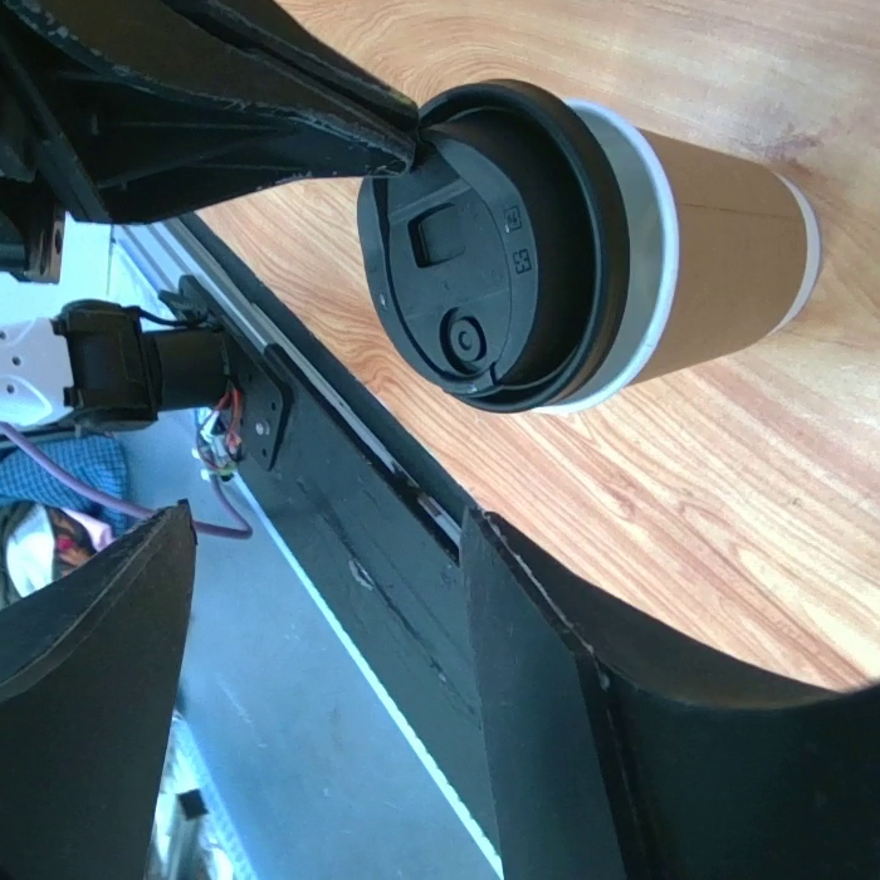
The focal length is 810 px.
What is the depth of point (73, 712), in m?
0.079
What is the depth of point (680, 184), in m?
0.204
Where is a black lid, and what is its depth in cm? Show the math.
Location: (497, 228)
Edges: (462, 87), (531, 407)
Apparent size = √((531 - 462)² + (407 - 87)²) = 327 px
True size ≈ 8.5 cm
Distance = focal length × true size / apparent size = 810 × 8.5 / 327 = 21.1 cm
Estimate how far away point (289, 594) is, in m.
0.600
